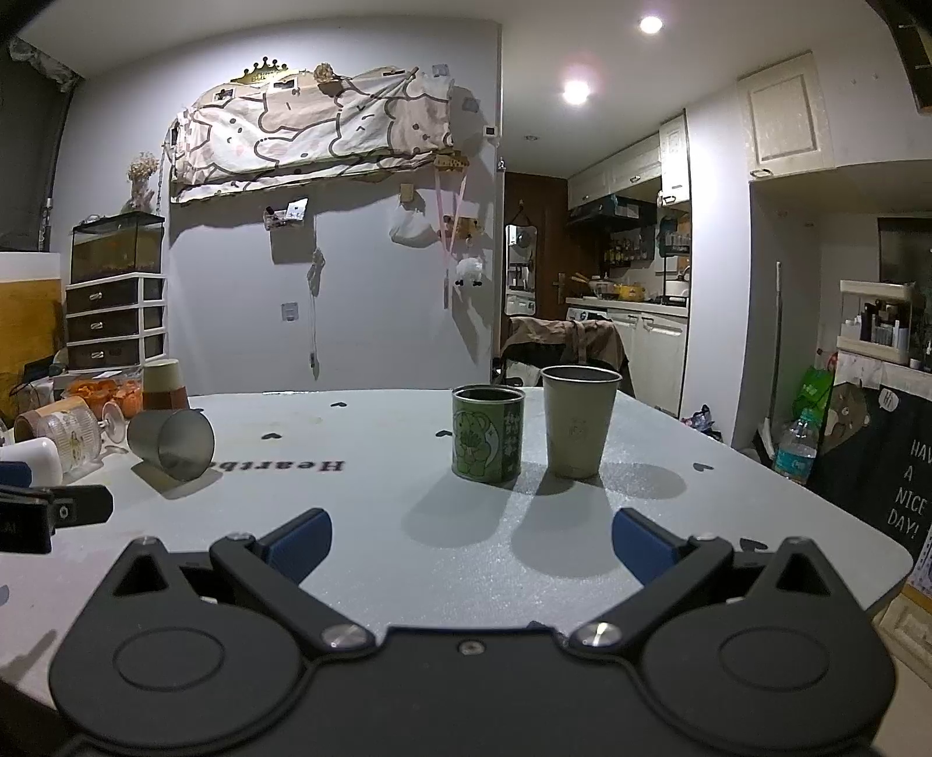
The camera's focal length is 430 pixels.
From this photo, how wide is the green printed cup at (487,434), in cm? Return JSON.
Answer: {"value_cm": 6.9}
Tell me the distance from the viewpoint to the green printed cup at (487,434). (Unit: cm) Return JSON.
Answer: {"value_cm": 40.8}
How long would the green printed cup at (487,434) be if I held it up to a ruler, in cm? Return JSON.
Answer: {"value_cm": 10.2}
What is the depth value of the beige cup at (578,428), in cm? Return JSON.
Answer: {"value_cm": 41.1}
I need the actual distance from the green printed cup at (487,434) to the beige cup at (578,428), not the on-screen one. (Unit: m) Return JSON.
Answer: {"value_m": 0.088}
